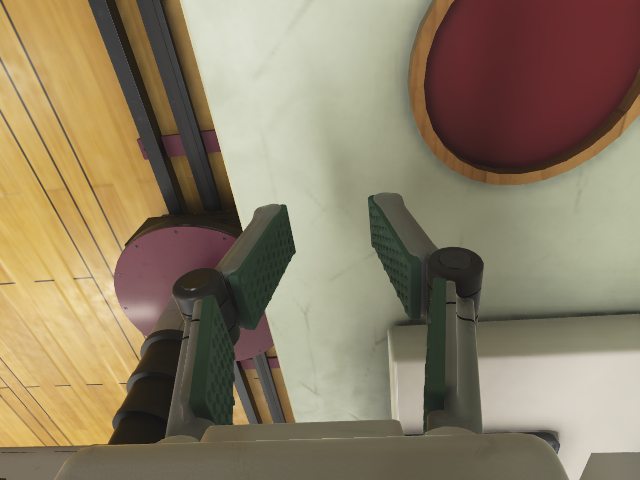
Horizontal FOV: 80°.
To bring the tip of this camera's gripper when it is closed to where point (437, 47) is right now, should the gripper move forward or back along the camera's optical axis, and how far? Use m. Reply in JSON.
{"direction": "forward", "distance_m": 0.045}

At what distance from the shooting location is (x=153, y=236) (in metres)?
0.915

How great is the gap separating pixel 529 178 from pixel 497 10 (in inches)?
3.69

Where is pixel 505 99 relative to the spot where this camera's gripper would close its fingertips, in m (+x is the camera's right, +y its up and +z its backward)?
(0.100, 0.077, -0.057)

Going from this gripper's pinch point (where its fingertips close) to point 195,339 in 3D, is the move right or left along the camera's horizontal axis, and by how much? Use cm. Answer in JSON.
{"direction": "left", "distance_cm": 3.7}

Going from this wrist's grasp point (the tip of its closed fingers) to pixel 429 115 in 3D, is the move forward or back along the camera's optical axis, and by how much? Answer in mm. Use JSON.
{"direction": "forward", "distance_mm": 64}

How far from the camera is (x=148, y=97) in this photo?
99.1 cm

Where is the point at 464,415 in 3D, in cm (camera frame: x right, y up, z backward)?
(3.0, -3.6, -8.0)

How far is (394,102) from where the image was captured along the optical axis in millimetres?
222

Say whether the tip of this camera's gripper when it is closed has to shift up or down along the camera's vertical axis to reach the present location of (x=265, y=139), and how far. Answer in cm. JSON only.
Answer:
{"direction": "up", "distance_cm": 6.1}

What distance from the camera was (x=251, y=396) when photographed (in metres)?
1.618

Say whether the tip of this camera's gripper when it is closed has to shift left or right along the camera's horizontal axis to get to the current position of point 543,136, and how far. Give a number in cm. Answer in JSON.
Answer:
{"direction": "right", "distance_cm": 12.7}

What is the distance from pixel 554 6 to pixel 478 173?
0.088m

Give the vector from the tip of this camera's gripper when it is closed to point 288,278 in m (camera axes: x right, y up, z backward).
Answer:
(-0.028, -0.031, -0.138)

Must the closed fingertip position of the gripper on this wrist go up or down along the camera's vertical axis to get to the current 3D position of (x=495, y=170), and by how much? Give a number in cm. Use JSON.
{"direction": "up", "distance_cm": 4.1}

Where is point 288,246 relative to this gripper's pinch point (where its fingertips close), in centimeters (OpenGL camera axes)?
(-1.8, -0.5, -0.7)

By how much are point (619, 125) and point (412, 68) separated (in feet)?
0.391

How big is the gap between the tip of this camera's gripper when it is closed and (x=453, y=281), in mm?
63

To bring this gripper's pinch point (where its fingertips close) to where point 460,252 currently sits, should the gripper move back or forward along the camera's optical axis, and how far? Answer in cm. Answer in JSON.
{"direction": "back", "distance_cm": 4.4}

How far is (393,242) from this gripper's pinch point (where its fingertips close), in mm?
36
